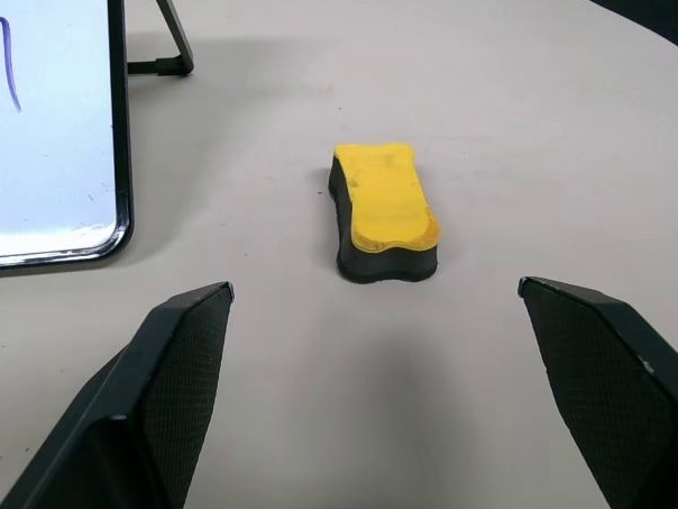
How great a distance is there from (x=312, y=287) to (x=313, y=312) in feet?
0.04

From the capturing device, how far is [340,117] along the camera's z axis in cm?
23.3

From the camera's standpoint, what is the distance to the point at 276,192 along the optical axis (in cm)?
19.2

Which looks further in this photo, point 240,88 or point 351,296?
point 240,88

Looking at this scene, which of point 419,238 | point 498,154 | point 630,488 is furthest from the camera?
point 498,154

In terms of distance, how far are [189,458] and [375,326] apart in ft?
0.28

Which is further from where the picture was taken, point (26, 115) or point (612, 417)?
point (26, 115)

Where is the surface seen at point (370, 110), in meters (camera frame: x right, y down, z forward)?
(0.017, -0.077, 0.239)

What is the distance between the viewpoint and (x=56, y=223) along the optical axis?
6.14 inches

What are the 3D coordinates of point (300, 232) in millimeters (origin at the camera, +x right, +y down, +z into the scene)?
(-16, -9, 178)

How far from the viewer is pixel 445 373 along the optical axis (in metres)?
0.14

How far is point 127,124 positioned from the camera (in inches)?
6.75

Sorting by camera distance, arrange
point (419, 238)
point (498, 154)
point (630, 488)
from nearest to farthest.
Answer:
1. point (630, 488)
2. point (419, 238)
3. point (498, 154)

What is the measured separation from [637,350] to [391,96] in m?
0.21

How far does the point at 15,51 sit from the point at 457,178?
0.625ft

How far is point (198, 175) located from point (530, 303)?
0.487 ft

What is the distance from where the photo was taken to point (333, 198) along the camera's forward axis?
0.625ft

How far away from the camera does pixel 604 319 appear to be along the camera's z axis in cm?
7.3

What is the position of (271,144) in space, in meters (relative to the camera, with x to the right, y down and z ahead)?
(-0.033, -0.053, 0.213)

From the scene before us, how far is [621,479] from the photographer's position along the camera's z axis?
0.07m

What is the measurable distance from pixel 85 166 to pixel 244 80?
0.12 m

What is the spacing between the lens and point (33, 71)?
17.0 cm
